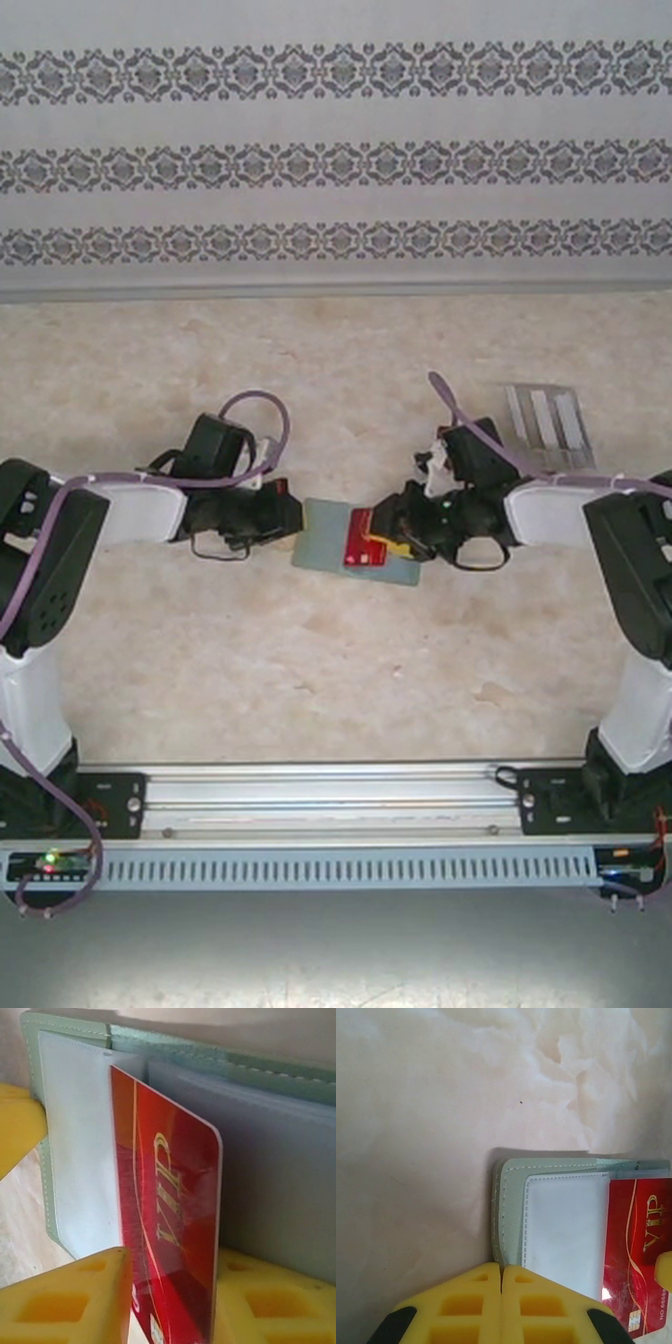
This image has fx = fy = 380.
To face the card holder at (x=310, y=1166) head-on, the hand should translate 2.6 centimeters to the right and 3.4 centimeters up.
Along the camera's viewing axis, the frosted pocket at (x=79, y=1147) is 14.5 centimeters out.
Relative to the jaws, the side-to-side position of the frosted pocket at (x=79, y=1147) is 3.3 centimeters to the left.
Relative to where the gripper currently aims, the red VIP card at (x=165, y=1166) lies 0.1 centimeters to the left and 2.7 centimeters up.
